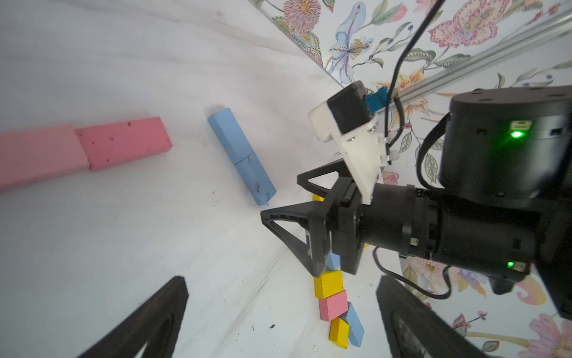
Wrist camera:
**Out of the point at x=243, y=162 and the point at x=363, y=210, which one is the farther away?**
The point at x=243, y=162 is further away.

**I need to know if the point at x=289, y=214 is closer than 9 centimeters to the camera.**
No.

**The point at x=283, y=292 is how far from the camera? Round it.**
About 26 centimeters from the camera.

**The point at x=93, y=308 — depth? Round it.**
About 14 centimeters from the camera.

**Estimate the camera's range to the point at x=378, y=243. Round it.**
It's 16 centimeters away.

